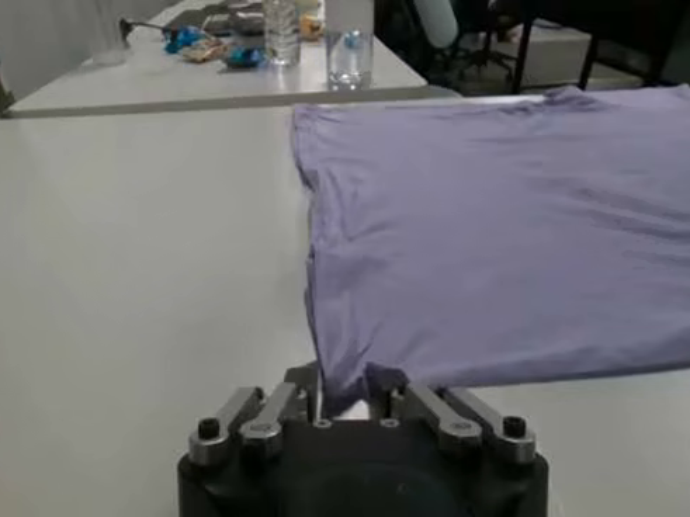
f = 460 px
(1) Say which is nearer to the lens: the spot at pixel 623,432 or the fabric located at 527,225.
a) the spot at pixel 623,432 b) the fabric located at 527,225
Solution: a)
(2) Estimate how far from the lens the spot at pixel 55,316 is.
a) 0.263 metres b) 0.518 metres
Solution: a)
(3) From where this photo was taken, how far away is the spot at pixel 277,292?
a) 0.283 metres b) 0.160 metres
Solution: a)
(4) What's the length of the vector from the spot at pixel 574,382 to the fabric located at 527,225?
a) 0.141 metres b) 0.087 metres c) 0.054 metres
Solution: a)
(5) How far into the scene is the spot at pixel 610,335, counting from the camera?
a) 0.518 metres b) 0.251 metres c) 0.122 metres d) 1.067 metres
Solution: b)
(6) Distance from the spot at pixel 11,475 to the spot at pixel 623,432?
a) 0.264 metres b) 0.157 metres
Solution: a)
